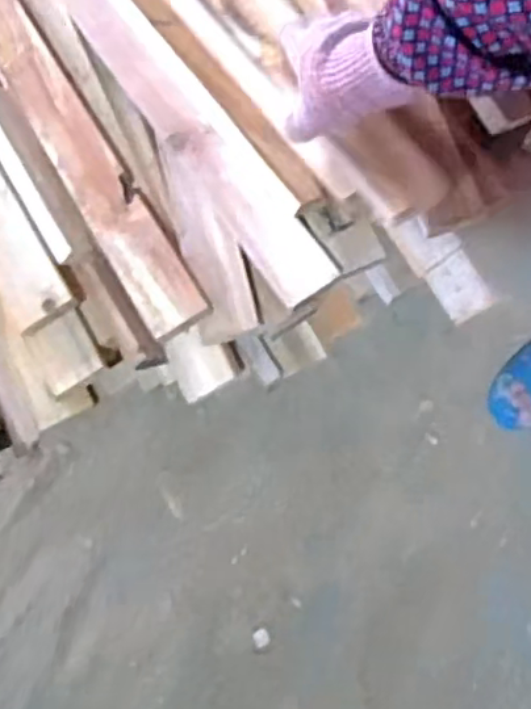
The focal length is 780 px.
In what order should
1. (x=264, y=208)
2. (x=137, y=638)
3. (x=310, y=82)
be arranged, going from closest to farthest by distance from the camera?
1. (x=310, y=82)
2. (x=264, y=208)
3. (x=137, y=638)

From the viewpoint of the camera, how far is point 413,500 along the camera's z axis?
0.871m

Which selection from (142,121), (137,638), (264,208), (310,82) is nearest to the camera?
(310,82)

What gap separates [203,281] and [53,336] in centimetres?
13.3

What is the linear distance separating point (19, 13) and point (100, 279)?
27.3 cm

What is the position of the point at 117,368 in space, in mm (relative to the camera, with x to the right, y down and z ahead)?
(-132, 8, 720)

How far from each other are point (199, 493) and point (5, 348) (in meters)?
0.281

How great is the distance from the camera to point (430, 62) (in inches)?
16.49

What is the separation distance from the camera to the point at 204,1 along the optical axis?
625 mm

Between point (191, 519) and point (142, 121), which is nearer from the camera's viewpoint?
point (142, 121)

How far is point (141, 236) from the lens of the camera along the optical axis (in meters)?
0.648

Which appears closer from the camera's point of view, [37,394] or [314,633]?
[37,394]

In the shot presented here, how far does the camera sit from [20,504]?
2.831 feet

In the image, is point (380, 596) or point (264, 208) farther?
point (380, 596)

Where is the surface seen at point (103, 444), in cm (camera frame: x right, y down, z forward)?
(-17.3, 9.1, 87.5)

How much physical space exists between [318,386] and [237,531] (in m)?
0.174

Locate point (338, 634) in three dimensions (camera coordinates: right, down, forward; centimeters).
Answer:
(7.4, 27.3, 83.6)

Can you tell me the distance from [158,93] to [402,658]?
598 millimetres

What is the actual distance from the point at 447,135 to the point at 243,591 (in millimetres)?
510

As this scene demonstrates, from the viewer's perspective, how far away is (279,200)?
623mm

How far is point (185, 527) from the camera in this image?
864mm

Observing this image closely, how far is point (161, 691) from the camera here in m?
0.823

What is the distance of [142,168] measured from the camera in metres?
0.695
